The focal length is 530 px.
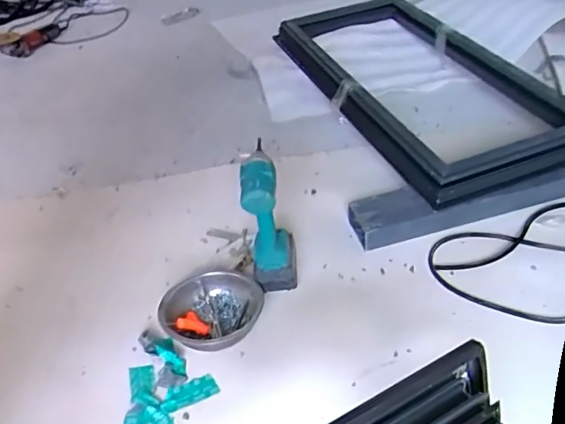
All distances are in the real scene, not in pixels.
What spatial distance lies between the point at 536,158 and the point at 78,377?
38.75 inches

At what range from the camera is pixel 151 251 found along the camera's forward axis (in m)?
1.167

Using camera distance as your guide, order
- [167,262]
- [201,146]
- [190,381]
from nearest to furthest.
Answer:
[190,381]
[167,262]
[201,146]

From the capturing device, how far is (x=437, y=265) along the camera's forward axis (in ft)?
3.409

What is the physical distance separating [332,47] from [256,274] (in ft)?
3.190

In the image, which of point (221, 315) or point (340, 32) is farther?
point (340, 32)

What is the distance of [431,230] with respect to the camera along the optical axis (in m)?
1.096

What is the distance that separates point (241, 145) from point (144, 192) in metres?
0.294

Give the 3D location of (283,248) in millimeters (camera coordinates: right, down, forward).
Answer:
(1, 69, 998)

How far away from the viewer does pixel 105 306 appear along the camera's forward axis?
106.2 centimetres

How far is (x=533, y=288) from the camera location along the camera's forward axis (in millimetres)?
960

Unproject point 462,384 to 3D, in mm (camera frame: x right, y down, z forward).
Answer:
(125, 120, 363)

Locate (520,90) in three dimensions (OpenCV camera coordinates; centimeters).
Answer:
(62.1, -31.7, 137.3)

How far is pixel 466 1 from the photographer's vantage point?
1702 mm

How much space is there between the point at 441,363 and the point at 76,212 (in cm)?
111.0

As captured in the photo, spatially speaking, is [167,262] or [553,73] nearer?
[167,262]

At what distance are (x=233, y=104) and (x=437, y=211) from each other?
0.825 m

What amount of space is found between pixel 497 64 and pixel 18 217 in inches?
50.34

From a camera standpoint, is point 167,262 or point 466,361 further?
point 167,262

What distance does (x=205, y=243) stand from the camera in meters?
1.146

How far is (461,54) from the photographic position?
149.7cm

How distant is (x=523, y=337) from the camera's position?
36.66 inches

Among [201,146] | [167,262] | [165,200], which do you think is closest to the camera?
[167,262]
